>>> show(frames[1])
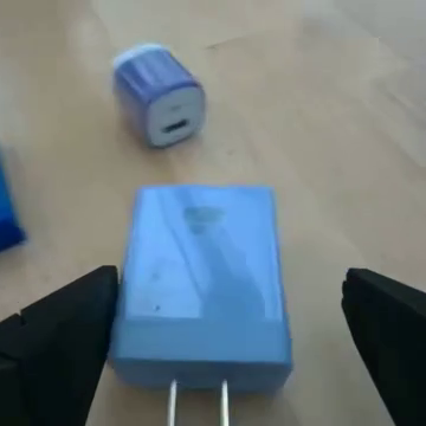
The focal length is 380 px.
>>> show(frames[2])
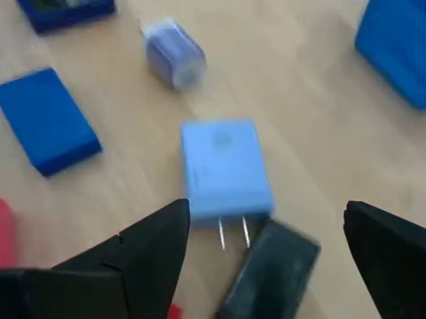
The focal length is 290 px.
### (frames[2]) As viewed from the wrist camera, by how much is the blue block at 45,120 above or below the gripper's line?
The blue block at 45,120 is 2.2 cm up.

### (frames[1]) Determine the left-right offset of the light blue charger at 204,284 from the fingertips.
About 0.7 cm left.

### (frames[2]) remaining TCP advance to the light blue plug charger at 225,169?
Close to 4.3 cm.

